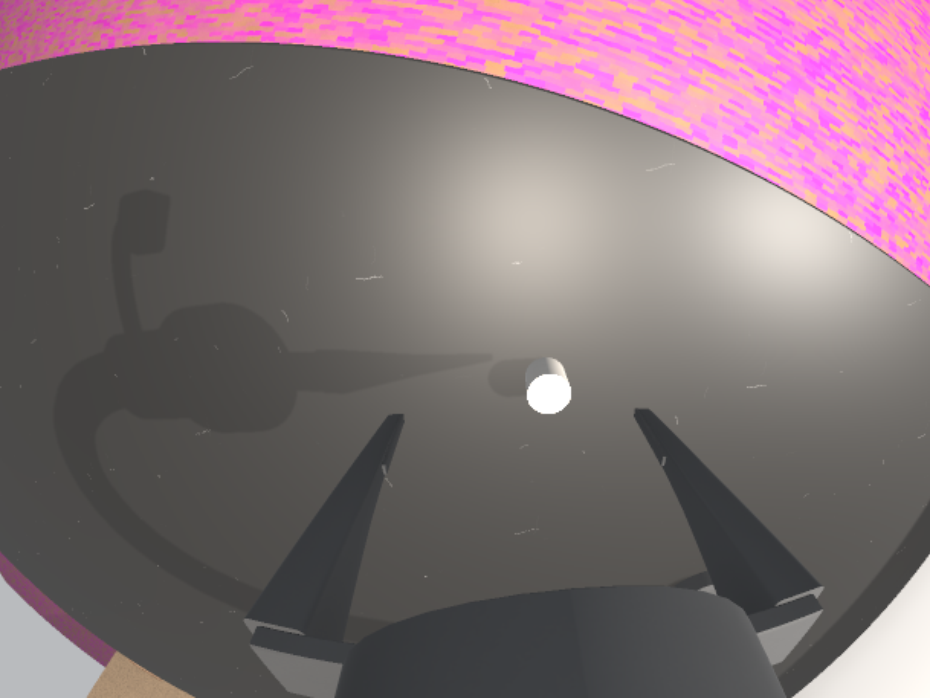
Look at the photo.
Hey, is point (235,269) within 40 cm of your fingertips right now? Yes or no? yes
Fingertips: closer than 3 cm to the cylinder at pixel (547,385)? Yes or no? no
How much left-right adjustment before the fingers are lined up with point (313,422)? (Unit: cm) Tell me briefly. About 13.1 cm left, I think.
